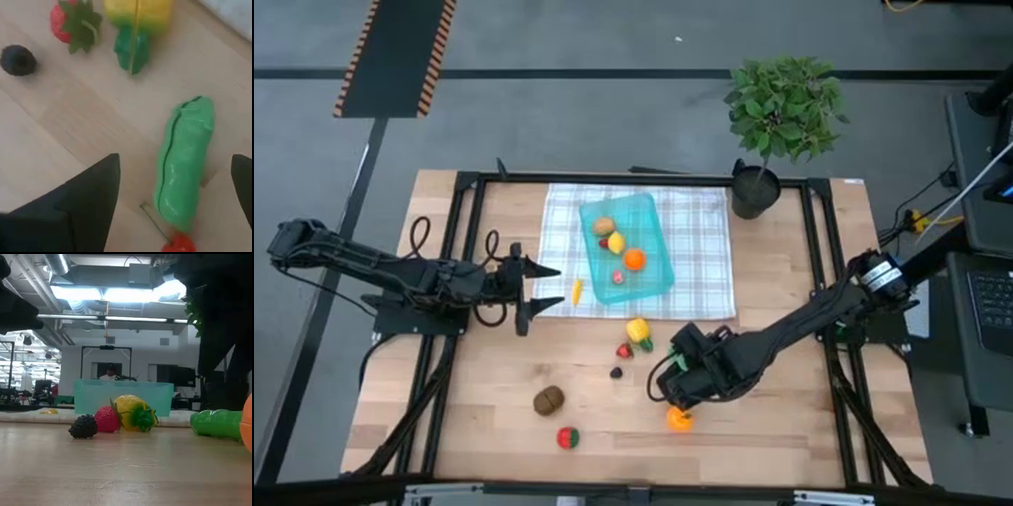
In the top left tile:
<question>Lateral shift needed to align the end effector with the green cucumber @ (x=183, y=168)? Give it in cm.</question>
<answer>Right 0.4 cm.</answer>
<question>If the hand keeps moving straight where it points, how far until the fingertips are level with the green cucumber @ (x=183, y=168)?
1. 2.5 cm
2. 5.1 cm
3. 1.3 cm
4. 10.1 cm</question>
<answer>1. 2.5 cm</answer>
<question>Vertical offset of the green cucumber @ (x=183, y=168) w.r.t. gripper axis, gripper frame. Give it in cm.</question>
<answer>Down 1.9 cm.</answer>
